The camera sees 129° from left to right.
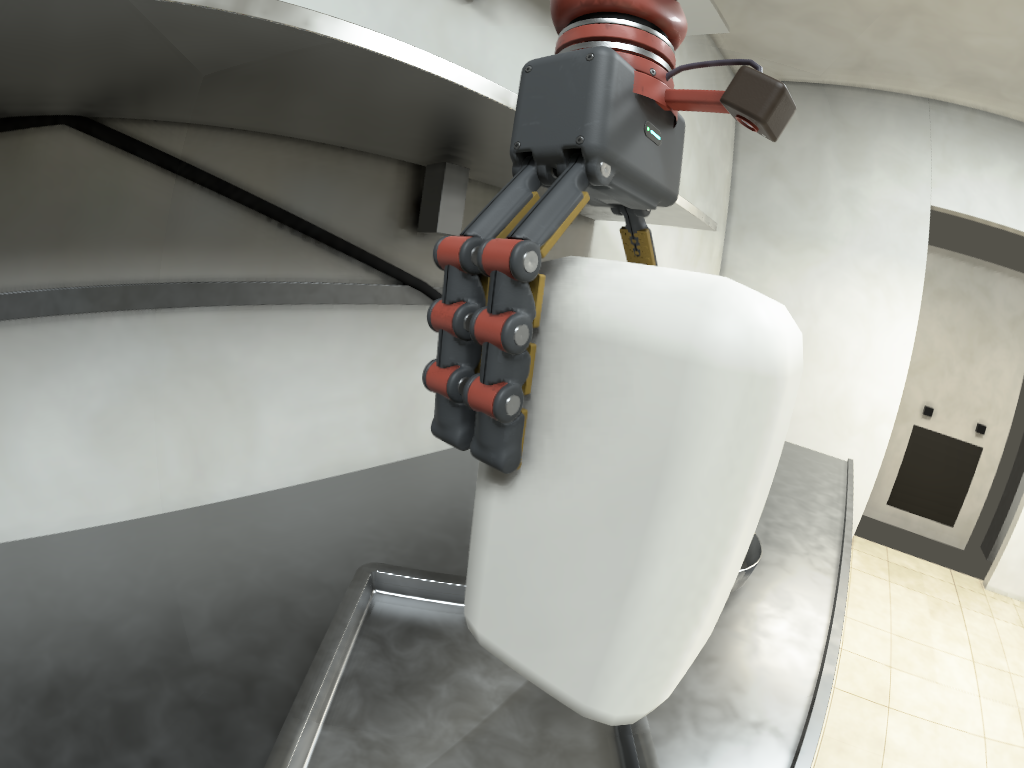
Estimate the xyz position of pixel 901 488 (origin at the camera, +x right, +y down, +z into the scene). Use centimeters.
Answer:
(314.4, 84.4, 266.8)

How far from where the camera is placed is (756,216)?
278.0 centimetres

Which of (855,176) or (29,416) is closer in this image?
(29,416)

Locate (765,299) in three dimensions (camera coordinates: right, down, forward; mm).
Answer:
(88, -29, 140)

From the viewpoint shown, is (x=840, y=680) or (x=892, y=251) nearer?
(x=840, y=680)

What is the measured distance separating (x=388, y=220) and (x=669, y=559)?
3.540 ft

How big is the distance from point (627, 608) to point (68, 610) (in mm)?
771

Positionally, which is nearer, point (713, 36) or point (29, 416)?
point (29, 416)

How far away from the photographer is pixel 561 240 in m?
1.574

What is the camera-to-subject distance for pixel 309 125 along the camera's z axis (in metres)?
0.721

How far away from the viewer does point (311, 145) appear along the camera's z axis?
2.759ft

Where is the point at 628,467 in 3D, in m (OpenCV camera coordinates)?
(0.040, 0.029, 0.151)

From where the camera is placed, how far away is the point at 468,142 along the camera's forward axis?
81.9 cm

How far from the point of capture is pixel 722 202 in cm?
279.5

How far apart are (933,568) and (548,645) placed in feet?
12.200

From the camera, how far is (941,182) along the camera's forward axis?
1.817 m

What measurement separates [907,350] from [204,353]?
3490 mm

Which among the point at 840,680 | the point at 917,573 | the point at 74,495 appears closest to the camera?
the point at 74,495

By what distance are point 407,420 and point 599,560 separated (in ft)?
3.791

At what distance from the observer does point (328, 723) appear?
389 mm

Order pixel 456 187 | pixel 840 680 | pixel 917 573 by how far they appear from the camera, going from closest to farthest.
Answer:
pixel 456 187, pixel 840 680, pixel 917 573

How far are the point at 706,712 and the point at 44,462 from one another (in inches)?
47.98

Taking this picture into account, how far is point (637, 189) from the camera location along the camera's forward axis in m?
0.198
